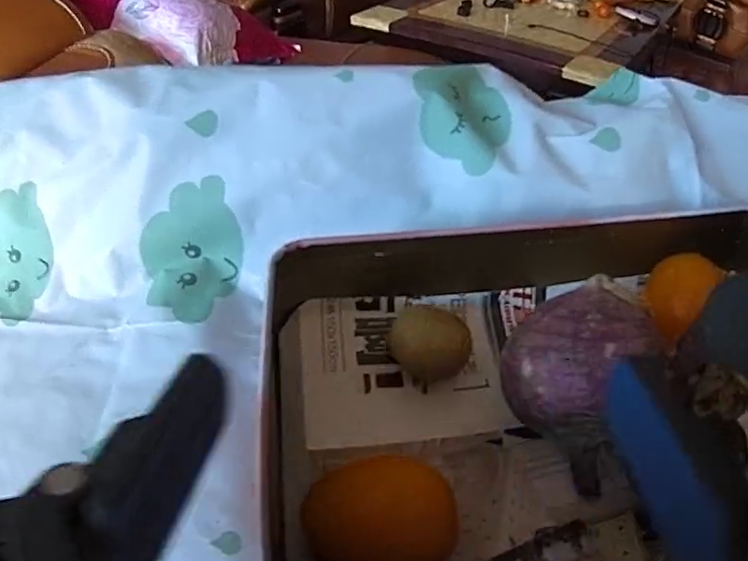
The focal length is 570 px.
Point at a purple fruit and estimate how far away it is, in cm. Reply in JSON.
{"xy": [572, 366], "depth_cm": 14.9}
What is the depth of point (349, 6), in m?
2.252
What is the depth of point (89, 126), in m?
0.227
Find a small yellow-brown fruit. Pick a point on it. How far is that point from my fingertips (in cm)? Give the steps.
Where the fingertips would meet: pixel (412, 359), depth ≈ 13.1 cm
Small yellow-brown fruit: pixel (428, 341), depth ≈ 18.5 cm
Forward = object depth - fingertip depth = 18.5 - 13.1 = 5.4 cm
Right of the fingertips ≈ 0.5 cm
Down from the fingertips ≈ 0.8 cm
Straight-line distance = √(forward² + right² + down²) = √(5.4² + 0.5² + 0.8²) = 5.5 cm
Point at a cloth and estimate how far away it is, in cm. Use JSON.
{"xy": [56, 225], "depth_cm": 21.7}
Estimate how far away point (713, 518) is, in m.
0.062
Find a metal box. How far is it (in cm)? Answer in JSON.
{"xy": [527, 238], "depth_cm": 19.9}
